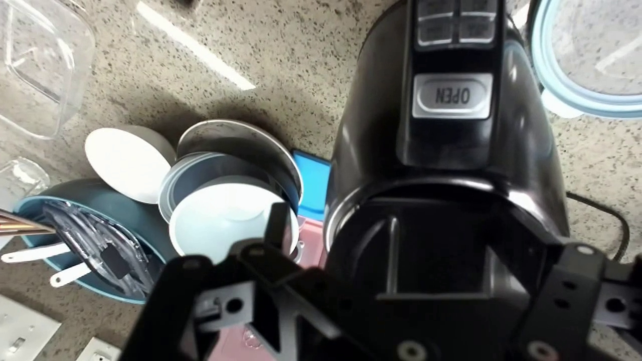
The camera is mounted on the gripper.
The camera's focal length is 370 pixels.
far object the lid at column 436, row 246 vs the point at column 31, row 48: point at column 31, row 48
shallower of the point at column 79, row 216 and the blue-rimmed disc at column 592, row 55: blue-rimmed disc at column 592, row 55
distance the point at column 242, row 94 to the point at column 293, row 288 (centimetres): 38.7
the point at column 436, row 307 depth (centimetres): 9.4
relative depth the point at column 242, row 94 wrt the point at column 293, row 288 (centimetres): 35.3
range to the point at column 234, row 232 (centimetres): 50.4
